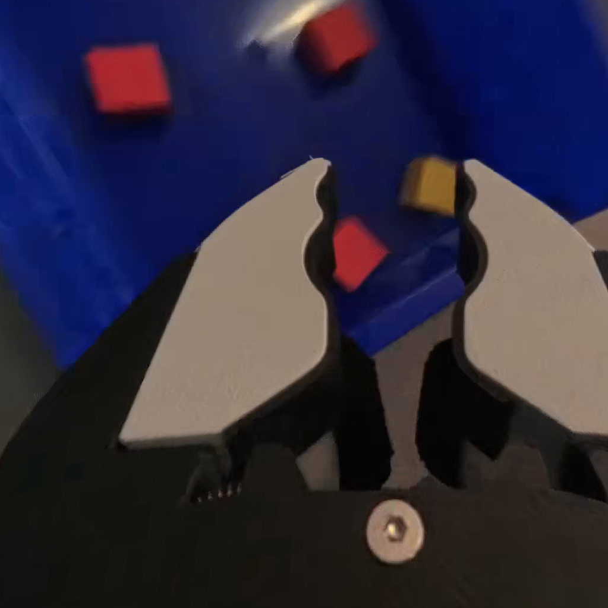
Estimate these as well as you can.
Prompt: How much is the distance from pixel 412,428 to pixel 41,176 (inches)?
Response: 8.3 inches

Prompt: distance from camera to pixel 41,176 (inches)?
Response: 6.7 inches

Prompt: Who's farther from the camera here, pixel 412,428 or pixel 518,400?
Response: Pixel 412,428

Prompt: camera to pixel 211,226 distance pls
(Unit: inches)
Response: 9.5 inches

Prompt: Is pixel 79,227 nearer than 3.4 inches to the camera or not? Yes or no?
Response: No

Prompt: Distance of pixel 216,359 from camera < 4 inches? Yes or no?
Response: Yes

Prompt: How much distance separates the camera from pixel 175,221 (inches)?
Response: 9.3 inches

